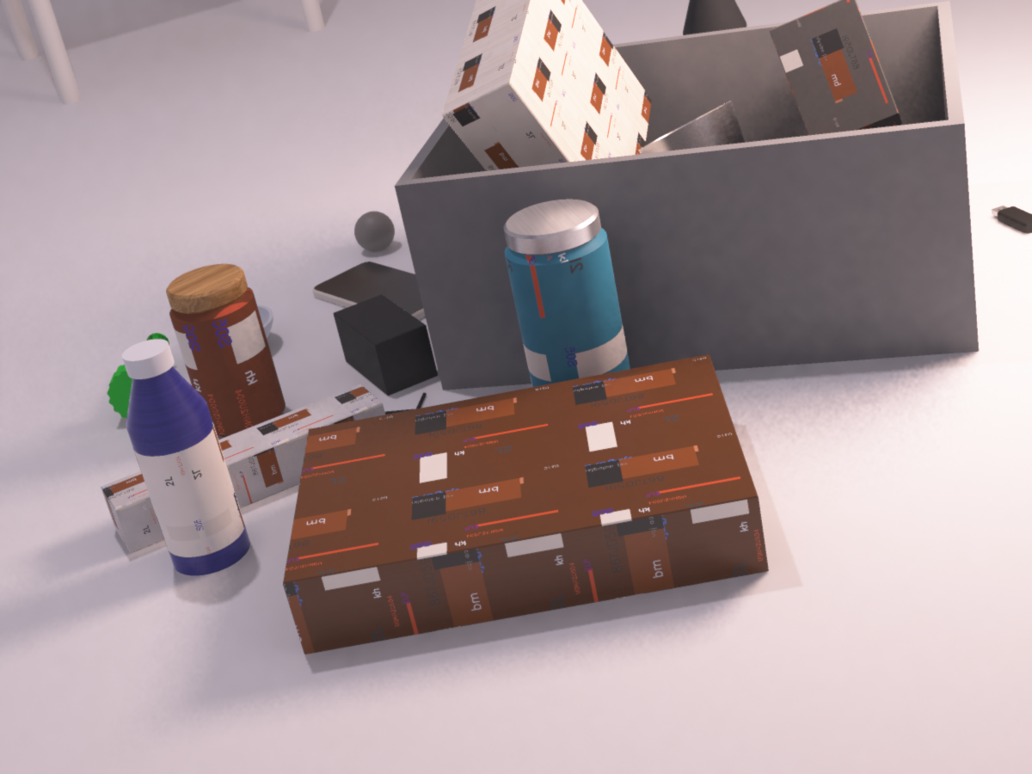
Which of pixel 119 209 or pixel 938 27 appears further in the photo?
pixel 119 209

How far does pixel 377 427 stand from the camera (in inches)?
42.29

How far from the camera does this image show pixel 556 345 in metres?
1.088

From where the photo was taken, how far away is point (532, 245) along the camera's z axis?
1.059m

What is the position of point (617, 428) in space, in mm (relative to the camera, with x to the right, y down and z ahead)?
(65, 27, 1010)

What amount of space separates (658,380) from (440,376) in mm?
224

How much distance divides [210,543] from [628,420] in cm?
28.6

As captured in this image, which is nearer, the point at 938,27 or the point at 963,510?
the point at 963,510

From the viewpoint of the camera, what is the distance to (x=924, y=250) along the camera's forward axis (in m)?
1.093

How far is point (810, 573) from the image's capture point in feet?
3.028

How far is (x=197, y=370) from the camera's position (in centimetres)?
119.3

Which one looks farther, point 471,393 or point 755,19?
point 755,19

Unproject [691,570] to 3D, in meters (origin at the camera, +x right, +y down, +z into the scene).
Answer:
(0.103, 0.108, 0.929)

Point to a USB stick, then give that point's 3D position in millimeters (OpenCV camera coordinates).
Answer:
[1014, 218], at (405, -137, 1286)

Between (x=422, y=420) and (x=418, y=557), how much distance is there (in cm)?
17.1

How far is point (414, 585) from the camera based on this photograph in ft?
3.039

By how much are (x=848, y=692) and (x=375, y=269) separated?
75.0cm

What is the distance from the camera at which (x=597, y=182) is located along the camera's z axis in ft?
3.667
